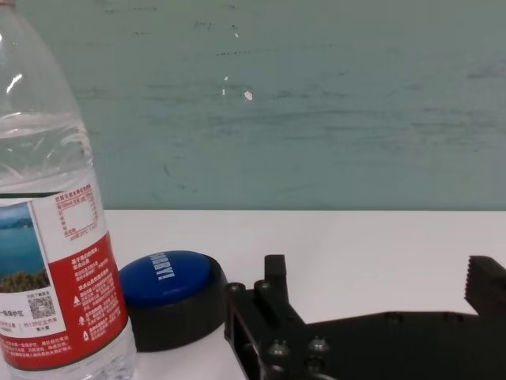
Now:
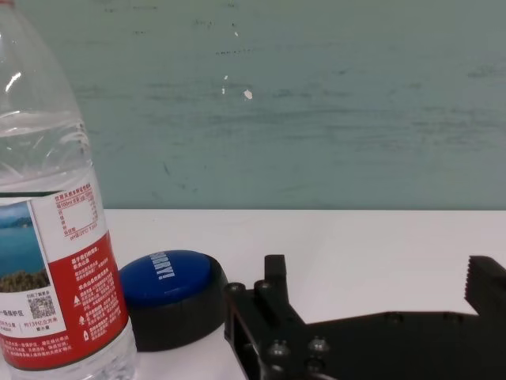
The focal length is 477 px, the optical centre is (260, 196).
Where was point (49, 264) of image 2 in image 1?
[49, 264]
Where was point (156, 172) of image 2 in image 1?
[156, 173]
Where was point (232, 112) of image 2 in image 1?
[232, 112]
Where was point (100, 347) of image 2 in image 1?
[100, 347]
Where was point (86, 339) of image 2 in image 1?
[86, 339]
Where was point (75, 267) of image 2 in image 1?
[75, 267]
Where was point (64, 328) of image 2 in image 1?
[64, 329]
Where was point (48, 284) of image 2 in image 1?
[48, 284]
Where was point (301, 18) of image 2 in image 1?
[301, 19]
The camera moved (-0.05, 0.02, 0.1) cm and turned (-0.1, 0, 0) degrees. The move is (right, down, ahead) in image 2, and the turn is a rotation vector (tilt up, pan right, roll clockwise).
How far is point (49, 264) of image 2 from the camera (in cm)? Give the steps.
Same point in image 1: (49, 264)
Lens distortion: small
With the camera's turn undone = (49, 264) rotated by (0.1, 0, 0) degrees = (49, 263)
Parallax in y = 263 - 264 = -1 px, too small to triangulate
Depth ≈ 21.8 cm
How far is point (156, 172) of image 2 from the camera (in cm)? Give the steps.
Same point in image 1: (156, 173)
Lens distortion: small
With the camera's turn undone = (156, 173) rotated by (0.1, 0, 0) degrees = (156, 172)
Parallax in x = 156 - 156 = 0 px, too small to triangulate
Depth ≈ 54.6 cm
